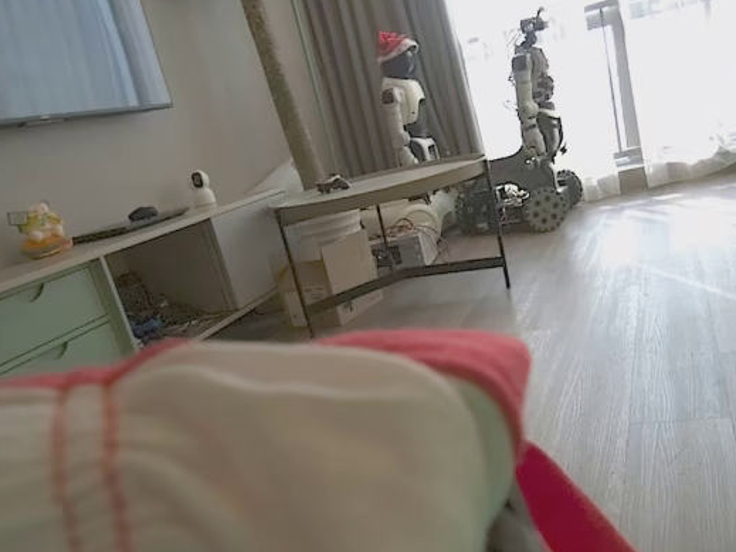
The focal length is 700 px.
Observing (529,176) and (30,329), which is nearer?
(30,329)

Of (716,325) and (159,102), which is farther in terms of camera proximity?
(159,102)

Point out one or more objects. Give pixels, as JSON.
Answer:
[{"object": "side table", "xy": [389, 182]}, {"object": "white band", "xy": [185, 477]}]

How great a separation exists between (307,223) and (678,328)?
1322mm

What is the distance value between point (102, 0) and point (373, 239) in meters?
1.282

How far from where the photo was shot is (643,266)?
2.266 metres

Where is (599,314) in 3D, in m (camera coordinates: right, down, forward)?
(0.652, 0.110, 1.939)

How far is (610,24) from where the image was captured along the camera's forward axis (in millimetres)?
3591

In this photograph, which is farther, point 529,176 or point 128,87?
point 529,176

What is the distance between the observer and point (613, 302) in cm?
200.4

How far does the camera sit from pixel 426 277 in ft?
9.457

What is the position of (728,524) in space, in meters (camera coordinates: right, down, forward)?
(0.509, 0.352, 0.950)

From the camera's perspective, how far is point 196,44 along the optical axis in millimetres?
3031

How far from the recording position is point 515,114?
3697 millimetres

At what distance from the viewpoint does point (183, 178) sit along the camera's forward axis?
280.5 centimetres

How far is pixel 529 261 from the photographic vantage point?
2.766 m

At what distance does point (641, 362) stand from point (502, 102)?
257.9 cm

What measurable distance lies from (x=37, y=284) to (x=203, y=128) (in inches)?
52.86
